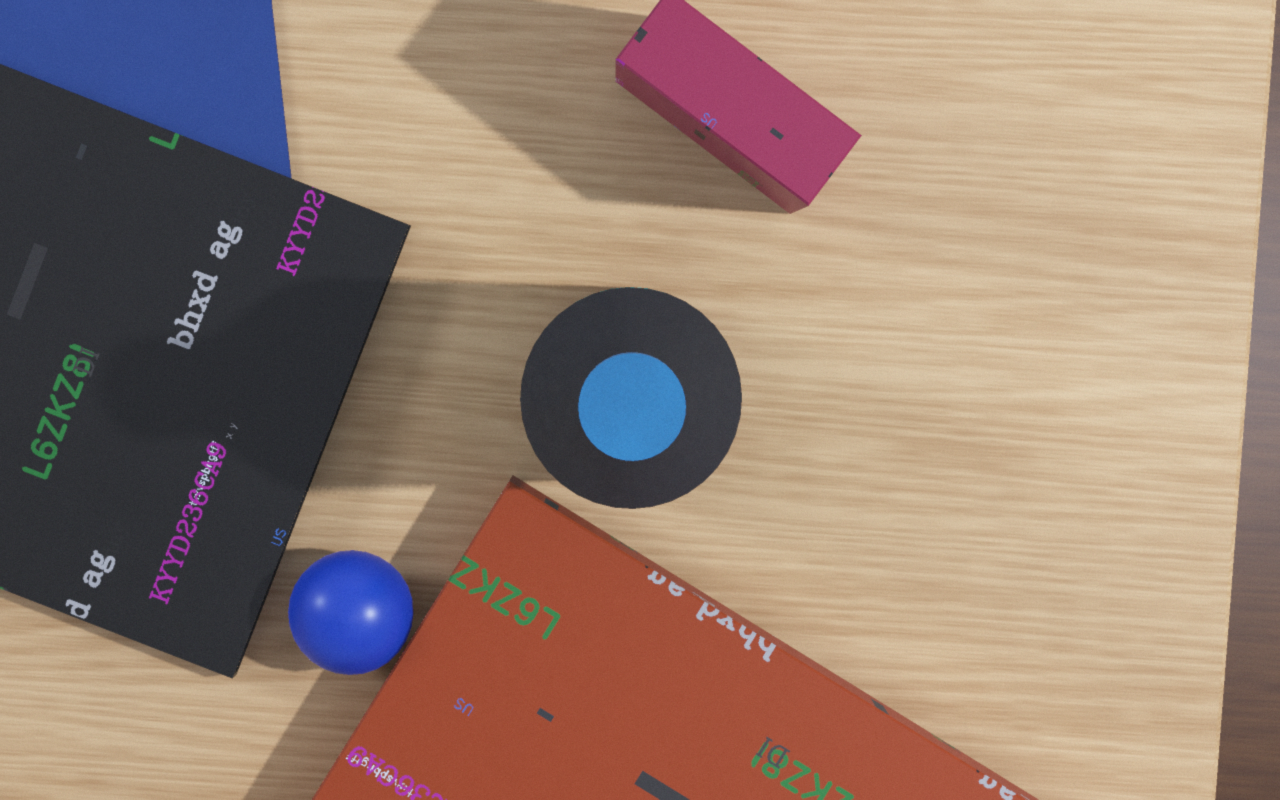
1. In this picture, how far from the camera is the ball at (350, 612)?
About 862 millimetres
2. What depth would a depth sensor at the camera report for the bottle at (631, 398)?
About 714 millimetres
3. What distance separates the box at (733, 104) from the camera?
About 809 millimetres
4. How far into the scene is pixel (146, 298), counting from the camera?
About 886 millimetres
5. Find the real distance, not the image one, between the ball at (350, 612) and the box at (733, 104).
About 215 millimetres
